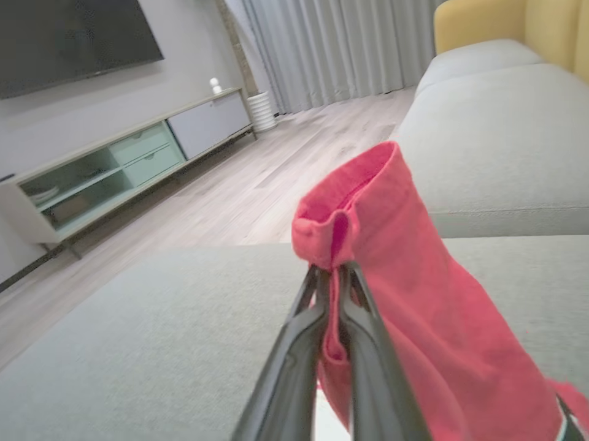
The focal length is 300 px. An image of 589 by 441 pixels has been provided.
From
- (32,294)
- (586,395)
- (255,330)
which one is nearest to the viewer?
(586,395)

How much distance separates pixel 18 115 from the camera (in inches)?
73.12

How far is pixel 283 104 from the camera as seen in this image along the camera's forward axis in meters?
3.981

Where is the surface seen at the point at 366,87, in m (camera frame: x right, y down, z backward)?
(0.810, -1.484, -3.422)

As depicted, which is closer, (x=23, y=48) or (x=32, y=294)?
(x=32, y=294)

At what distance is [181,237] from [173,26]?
84.68 inches

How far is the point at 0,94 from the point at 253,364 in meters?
2.257

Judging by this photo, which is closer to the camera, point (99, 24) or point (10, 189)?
point (10, 189)

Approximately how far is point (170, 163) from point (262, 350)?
227.2cm

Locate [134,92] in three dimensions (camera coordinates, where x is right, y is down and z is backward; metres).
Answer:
(-1.183, -0.950, -2.457)

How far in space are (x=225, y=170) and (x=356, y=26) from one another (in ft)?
6.904

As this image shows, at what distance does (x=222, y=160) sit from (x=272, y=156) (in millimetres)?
643

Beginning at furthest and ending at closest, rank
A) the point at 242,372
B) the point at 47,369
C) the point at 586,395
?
the point at 47,369 > the point at 242,372 > the point at 586,395

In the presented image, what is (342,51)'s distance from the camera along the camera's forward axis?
336.6cm

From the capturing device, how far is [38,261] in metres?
1.918

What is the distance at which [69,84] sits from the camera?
209.6 cm

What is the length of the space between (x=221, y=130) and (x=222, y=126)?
0.131 feet

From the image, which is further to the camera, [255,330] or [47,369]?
[47,369]

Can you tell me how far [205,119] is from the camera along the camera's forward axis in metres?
2.609

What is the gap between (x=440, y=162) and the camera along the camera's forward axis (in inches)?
22.53

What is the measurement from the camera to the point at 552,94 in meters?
0.712

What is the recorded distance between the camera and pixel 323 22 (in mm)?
3314

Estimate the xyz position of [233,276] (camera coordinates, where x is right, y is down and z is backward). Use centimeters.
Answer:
(-8.6, 8.1, -44.0)
